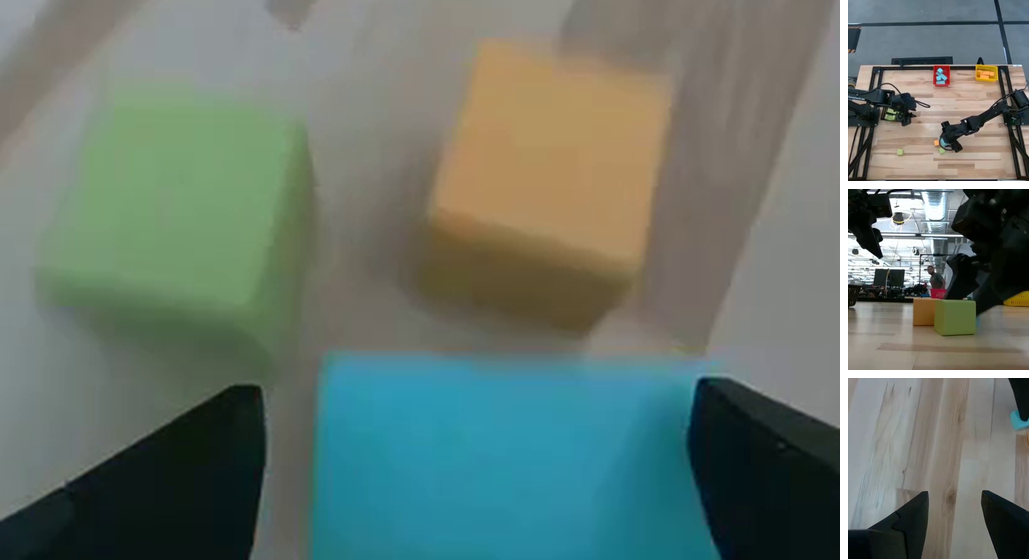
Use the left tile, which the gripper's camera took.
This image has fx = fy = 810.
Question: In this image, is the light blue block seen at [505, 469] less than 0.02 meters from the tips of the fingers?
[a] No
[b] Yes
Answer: b

